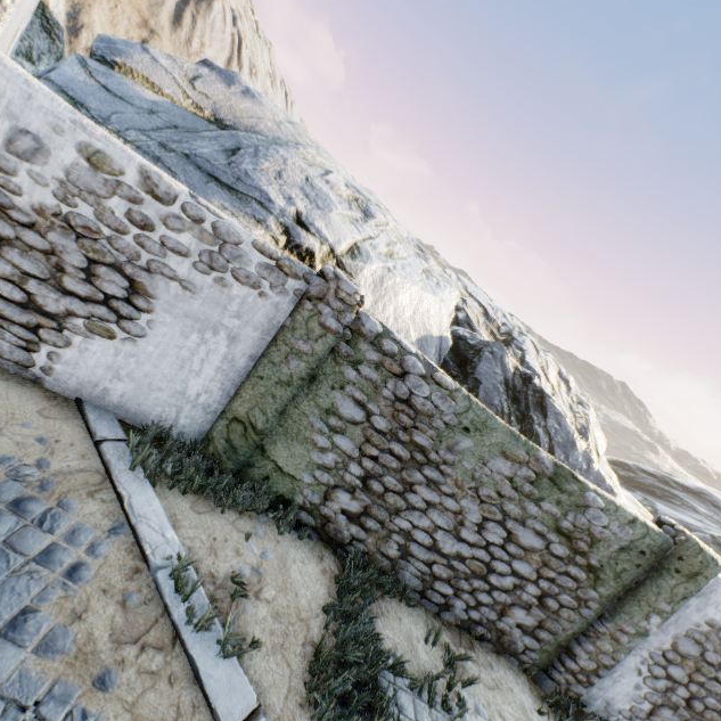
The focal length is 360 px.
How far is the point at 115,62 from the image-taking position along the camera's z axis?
23.0 ft

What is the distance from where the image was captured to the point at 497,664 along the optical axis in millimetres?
5482

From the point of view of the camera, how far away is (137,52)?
7.54 m

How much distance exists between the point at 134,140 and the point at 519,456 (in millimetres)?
7126

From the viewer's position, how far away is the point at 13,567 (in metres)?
2.80

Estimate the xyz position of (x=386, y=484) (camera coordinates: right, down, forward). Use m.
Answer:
(0.37, 1.73, 5.10)

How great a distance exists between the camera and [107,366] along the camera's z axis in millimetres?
4504

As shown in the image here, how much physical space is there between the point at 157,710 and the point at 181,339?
3.47 metres

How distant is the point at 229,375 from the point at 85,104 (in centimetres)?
464

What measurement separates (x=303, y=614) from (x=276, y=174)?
655cm

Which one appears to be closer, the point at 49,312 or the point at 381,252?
the point at 49,312

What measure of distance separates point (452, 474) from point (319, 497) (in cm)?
189

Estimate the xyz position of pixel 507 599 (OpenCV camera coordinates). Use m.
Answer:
(2.21, 3.59, 5.49)

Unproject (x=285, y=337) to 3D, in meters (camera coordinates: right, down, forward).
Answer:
(-0.96, -0.29, 4.67)

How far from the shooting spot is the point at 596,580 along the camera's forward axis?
538cm

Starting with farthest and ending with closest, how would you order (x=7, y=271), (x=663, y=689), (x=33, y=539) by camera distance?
1. (x=663, y=689)
2. (x=7, y=271)
3. (x=33, y=539)

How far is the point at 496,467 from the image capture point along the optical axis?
5.04m

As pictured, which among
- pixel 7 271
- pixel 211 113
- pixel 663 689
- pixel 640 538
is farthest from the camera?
pixel 211 113

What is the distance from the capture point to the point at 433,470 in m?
5.06

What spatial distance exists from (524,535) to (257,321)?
4789 mm

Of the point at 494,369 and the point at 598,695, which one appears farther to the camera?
the point at 494,369

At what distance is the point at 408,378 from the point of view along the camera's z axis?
188 inches

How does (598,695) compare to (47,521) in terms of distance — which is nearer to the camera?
(47,521)
